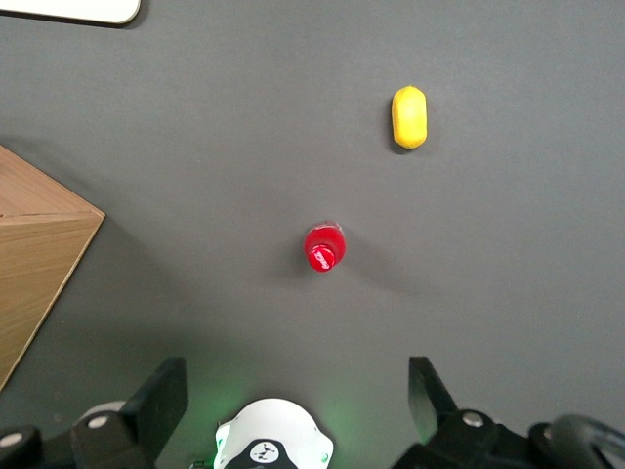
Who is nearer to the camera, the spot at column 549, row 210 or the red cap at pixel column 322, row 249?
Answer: Should be the red cap at pixel column 322, row 249.
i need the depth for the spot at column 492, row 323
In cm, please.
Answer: 57.8 cm, roughly.
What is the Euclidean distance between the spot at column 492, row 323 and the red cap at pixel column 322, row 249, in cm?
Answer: ~34.9 cm
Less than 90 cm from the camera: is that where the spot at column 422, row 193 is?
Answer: yes
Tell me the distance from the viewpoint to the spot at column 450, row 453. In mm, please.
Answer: Roughly 84 mm.
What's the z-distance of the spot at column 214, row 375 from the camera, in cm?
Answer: 60.5 cm or so.
